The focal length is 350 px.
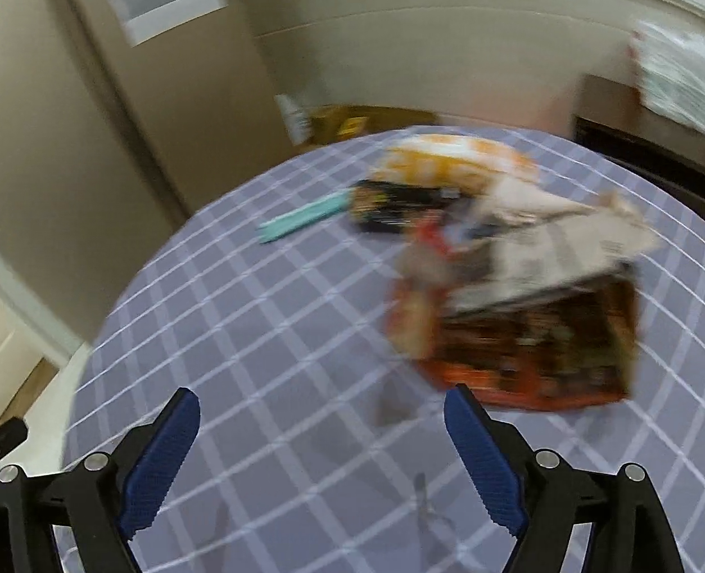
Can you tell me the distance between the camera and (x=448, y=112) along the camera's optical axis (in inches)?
41.91

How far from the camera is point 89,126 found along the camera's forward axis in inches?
21.64

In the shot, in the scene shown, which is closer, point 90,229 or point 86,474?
point 86,474

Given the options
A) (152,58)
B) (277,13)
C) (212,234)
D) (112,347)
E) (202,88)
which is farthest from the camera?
(277,13)

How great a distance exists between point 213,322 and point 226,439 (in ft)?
0.301

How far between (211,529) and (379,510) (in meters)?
0.089

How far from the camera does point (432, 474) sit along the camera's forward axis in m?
0.142

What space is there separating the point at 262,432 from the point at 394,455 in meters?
0.073

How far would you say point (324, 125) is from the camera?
3.864 ft

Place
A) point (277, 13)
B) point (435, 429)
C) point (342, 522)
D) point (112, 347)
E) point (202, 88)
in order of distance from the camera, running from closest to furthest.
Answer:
1. point (342, 522)
2. point (435, 429)
3. point (112, 347)
4. point (202, 88)
5. point (277, 13)

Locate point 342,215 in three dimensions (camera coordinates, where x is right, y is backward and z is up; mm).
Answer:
(-8, -285, 59)

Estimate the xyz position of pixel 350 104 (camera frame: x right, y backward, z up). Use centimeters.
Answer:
(0.5, -129.2, 74.6)

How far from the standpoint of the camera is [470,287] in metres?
0.157

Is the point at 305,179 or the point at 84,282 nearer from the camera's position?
the point at 305,179

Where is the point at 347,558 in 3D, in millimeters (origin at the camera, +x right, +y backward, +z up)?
(1, -121, -122)

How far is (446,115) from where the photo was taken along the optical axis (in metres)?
1.079

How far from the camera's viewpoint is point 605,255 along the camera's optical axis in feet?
0.375

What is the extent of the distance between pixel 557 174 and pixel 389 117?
109.0 cm

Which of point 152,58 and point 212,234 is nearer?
point 212,234

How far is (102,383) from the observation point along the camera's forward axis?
0.217 m

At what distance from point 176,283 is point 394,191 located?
0.199 meters

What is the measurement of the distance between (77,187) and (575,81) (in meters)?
1.309

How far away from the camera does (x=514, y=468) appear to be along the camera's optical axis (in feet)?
0.226
